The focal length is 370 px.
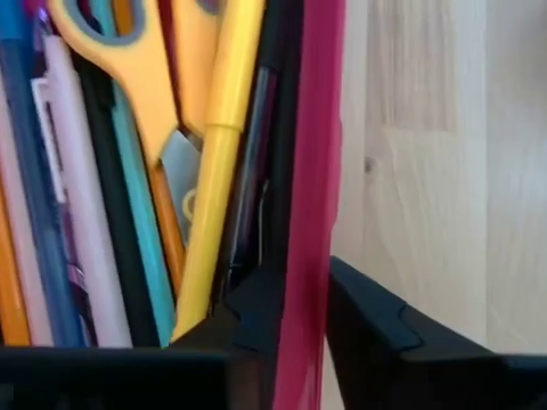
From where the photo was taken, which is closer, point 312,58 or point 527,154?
point 312,58

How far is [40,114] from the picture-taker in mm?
106

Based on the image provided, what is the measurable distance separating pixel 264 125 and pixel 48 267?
75 mm

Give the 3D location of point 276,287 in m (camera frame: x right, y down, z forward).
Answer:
(0.001, 0.019, 0.083)

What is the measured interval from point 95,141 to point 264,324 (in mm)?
77

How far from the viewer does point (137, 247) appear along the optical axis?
10.5cm

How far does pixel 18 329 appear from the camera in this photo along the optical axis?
0.337 ft

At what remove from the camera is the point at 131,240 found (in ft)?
0.345

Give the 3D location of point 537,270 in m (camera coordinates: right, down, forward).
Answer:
(0.099, 0.025, 0.142)

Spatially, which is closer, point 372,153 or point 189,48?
point 189,48

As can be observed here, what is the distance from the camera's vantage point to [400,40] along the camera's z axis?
0.143 m

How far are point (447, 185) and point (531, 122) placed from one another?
0.144ft

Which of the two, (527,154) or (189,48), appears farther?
(527,154)

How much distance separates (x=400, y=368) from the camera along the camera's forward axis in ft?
0.180

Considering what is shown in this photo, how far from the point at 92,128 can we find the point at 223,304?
0.069 m

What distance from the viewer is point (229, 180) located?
0.101 metres

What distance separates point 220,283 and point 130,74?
0.212 feet

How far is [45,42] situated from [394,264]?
0.135 metres

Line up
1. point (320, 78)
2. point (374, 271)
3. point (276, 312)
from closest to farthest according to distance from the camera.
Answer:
point (276, 312) → point (320, 78) → point (374, 271)

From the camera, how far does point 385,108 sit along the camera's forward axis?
0.459 feet

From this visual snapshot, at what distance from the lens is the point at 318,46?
10.0 cm

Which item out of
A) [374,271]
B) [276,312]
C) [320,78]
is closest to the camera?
[276,312]

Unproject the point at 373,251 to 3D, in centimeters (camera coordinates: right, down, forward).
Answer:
(3.6, 1.7, 13.4)
